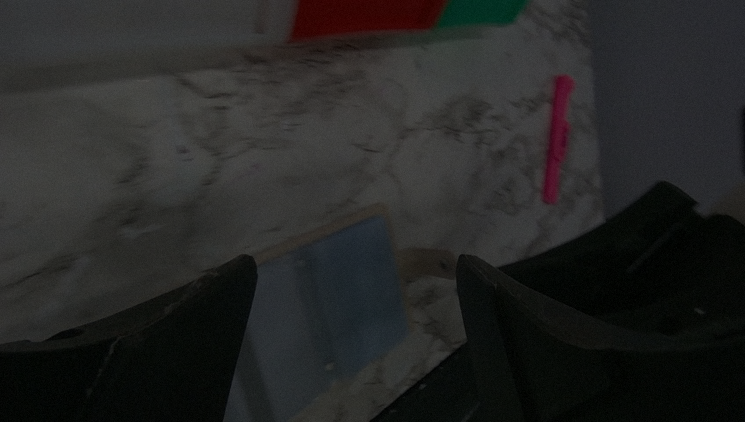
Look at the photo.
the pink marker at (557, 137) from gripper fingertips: 0.40 metres.
